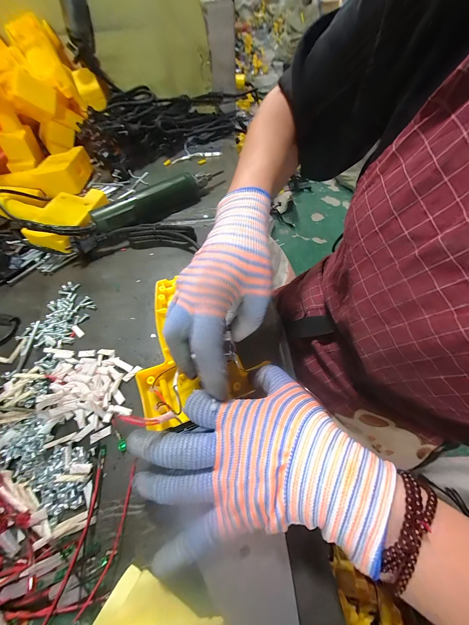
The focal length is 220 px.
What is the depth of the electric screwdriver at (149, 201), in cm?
38.4
